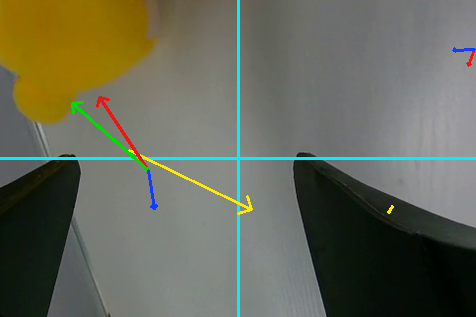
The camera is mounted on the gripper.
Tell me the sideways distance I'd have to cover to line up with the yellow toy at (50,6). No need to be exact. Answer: Left: 61 mm
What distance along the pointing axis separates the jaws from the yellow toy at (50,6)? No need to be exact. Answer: 66 mm
